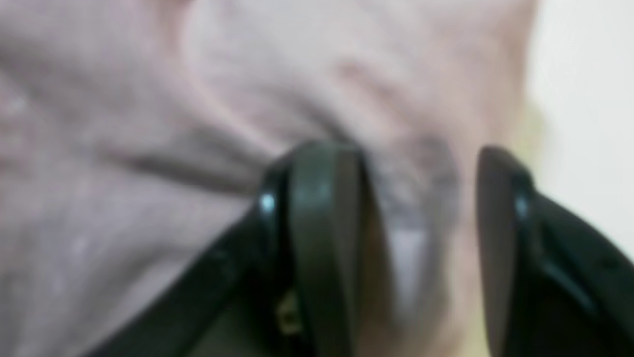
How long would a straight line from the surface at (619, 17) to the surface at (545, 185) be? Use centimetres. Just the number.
6.1

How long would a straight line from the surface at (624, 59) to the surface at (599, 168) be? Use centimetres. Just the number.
3.7

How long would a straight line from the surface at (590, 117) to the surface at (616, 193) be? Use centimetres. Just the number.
2.5

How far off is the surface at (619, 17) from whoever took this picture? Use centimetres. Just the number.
16.0

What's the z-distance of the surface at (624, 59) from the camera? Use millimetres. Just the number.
157

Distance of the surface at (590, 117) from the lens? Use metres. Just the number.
0.155

